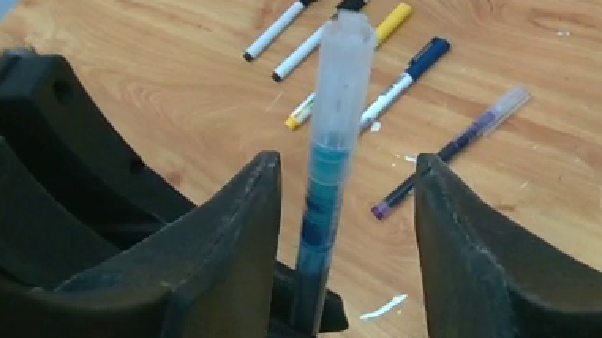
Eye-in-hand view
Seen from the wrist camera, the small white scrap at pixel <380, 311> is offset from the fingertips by 2.4 cm to the right.
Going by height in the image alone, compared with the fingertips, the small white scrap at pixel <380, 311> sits lower.
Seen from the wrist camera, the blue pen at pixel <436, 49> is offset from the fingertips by 7.2 cm to the right.
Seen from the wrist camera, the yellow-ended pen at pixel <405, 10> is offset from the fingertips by 5.0 cm to the right.
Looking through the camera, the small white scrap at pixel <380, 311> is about 40.1 cm away.
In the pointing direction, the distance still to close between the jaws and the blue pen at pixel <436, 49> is 25.3 cm.
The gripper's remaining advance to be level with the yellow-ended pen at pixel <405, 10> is 30.0 cm.
